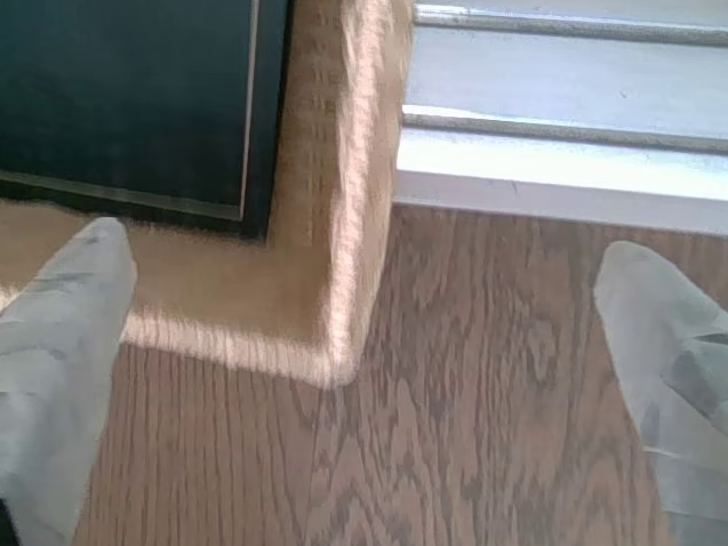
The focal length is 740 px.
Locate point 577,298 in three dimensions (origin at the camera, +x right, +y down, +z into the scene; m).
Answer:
(0.106, 0.013, 0.378)

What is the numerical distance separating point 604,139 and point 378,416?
0.177m

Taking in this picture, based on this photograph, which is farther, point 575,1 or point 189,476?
point 189,476

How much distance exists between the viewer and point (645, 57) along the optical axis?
11.68 inches

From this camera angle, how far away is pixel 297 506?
15.48 inches

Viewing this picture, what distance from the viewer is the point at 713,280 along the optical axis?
14.74 inches

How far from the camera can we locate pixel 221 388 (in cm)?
39.2

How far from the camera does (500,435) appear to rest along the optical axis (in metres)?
0.385

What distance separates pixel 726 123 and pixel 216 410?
274 mm

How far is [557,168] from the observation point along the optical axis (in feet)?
1.004

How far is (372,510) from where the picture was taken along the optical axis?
1.283 feet

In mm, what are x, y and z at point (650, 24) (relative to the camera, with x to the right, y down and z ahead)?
(110, -96, 295)

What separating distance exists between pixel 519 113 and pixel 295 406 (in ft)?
0.620

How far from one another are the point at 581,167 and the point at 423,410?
151mm

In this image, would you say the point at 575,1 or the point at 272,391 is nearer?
the point at 575,1

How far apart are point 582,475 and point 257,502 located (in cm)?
17.1

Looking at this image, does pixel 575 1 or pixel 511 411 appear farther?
pixel 511 411

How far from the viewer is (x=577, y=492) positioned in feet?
1.261

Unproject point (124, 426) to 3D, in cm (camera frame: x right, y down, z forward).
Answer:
(-13.4, 8.6, 39.6)

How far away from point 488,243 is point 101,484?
25.0cm

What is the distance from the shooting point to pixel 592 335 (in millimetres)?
379
